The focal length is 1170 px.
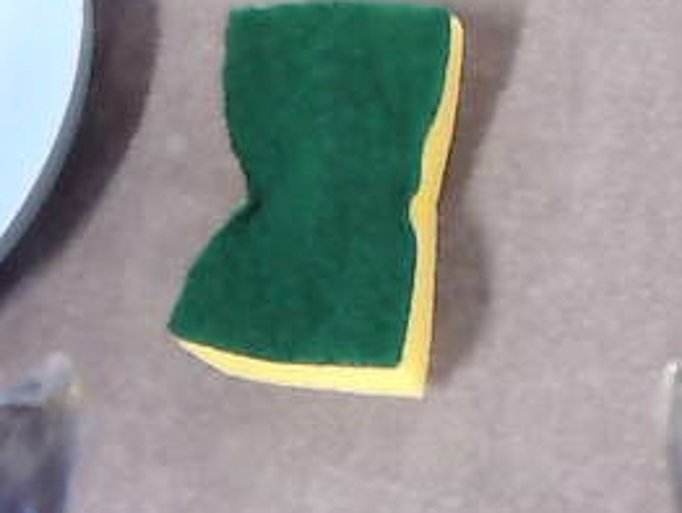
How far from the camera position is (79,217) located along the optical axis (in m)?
0.371

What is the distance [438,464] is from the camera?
1.007ft

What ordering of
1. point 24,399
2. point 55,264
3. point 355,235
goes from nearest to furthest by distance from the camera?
1. point 24,399
2. point 355,235
3. point 55,264

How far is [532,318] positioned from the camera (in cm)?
30.7

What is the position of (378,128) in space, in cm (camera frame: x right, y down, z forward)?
(1.0, -3.4, 30.7)

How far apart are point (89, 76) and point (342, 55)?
11.2 centimetres

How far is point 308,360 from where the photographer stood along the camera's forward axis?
0.958ft

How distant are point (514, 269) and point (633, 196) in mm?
37

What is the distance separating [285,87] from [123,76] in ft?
0.286

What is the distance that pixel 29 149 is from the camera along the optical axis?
1.221 feet

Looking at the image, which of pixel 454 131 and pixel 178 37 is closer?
pixel 454 131

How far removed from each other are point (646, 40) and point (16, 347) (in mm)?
209

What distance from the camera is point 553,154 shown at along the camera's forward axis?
316mm

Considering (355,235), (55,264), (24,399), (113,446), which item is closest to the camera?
(24,399)

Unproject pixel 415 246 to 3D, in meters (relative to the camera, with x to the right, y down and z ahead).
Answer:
(0.019, -0.003, 0.299)

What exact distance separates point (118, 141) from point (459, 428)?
14.5 centimetres

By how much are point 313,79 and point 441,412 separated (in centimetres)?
9.4

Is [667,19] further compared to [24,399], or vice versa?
[667,19]

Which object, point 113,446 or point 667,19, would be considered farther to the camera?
point 113,446

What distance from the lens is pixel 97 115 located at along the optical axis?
0.379m

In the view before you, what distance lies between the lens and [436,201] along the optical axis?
320 mm

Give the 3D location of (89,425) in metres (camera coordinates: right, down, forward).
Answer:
(-0.073, 0.049, 0.350)

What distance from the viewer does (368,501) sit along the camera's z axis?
312 mm
